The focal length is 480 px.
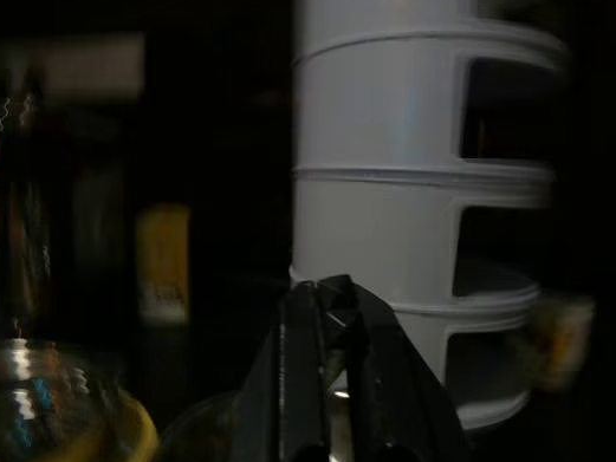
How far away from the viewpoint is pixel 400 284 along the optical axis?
378mm

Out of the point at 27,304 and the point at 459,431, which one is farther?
the point at 27,304

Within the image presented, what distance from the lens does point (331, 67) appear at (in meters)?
0.403

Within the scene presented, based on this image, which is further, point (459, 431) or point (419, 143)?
point (419, 143)

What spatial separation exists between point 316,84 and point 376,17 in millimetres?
74

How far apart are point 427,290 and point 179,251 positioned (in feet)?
1.124

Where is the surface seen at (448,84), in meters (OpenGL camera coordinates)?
(0.104, 0.109, -0.361)

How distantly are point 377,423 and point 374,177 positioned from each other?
318 mm

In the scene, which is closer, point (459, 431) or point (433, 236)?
point (459, 431)

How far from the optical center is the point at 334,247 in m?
0.402

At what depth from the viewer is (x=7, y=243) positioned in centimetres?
49.0

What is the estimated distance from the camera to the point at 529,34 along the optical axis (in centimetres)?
37.8

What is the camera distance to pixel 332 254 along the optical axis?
402 mm

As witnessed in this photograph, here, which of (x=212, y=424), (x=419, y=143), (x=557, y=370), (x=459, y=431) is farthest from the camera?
(x=557, y=370)

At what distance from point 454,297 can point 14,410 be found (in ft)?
1.071

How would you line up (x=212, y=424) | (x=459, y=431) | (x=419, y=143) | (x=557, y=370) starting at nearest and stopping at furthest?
(x=459, y=431) → (x=212, y=424) → (x=419, y=143) → (x=557, y=370)

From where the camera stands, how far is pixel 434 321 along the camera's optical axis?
379 mm

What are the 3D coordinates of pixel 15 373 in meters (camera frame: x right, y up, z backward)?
(-0.214, -0.105, -0.342)

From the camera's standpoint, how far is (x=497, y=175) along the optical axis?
1.214ft

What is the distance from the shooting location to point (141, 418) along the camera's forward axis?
13.73 inches

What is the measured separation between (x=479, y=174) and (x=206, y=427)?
10.27 inches

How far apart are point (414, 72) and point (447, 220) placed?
114 millimetres

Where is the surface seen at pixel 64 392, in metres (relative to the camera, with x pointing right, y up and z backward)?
(-0.171, -0.114, -0.330)
